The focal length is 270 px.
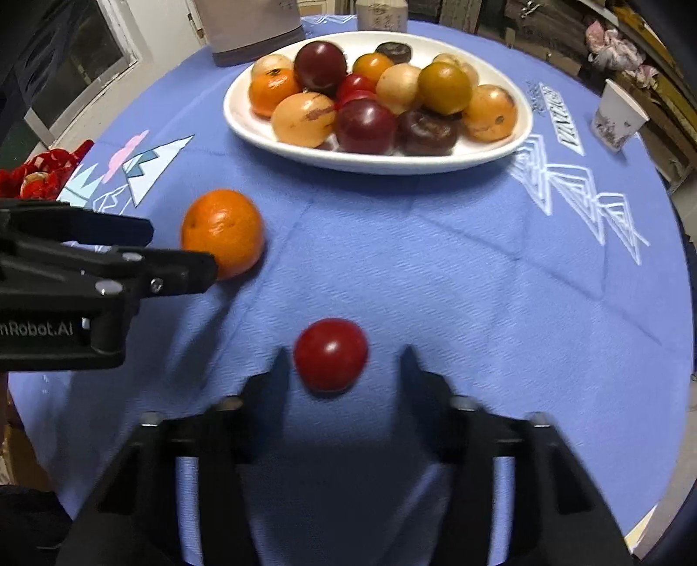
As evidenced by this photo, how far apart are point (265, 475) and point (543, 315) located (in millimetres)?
177

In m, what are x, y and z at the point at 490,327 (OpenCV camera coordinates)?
(0.077, 0.022, 0.126)

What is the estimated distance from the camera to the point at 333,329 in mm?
109

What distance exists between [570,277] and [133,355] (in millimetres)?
294

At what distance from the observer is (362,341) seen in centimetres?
11.1

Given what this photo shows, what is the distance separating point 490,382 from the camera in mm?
116

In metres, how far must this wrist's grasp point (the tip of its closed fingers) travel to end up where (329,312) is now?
0.026

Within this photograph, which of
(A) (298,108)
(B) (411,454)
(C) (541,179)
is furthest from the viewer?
(C) (541,179)

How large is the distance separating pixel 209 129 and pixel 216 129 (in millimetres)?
10

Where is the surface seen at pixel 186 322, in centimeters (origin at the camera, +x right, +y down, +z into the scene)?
(-9.4, 2.1, 13.9)

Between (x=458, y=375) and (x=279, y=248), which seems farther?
(x=279, y=248)

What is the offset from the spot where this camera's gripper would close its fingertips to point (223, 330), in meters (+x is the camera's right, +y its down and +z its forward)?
(-0.068, -0.013, 0.007)

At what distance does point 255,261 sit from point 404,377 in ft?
0.333

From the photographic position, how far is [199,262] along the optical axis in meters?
0.102

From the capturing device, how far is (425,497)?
0.098 meters

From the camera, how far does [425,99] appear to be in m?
0.135

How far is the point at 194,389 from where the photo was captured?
125 millimetres

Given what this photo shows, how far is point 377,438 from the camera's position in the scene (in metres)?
0.112

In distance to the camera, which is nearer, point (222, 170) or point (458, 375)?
point (458, 375)

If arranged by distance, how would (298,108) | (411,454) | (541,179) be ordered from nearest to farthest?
(411,454)
(298,108)
(541,179)

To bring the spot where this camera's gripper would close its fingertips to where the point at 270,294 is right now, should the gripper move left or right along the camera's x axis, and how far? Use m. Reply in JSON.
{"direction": "left", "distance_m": 0.041}

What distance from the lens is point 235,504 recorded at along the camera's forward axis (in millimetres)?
41

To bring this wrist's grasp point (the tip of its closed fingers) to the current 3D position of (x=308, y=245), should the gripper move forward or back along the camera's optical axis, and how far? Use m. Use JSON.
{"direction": "forward", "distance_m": 0.020}

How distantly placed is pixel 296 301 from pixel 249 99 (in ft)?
0.549

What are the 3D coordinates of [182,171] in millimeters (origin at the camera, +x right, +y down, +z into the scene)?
(-141, -100, 186)

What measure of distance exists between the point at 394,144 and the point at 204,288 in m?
0.126
